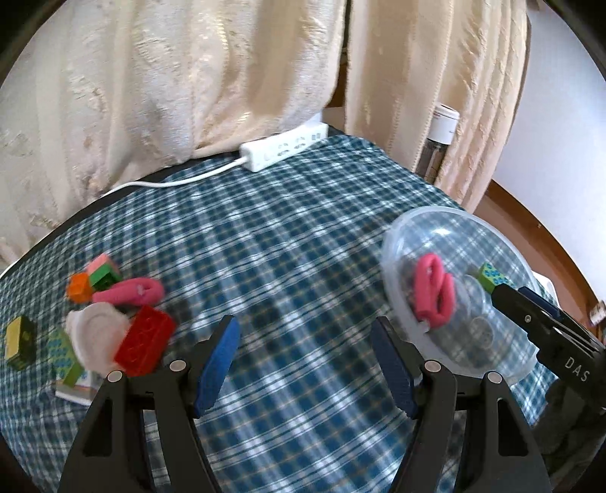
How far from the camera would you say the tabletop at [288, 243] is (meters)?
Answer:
~0.25 meters
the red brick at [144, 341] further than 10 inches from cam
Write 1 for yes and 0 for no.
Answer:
0
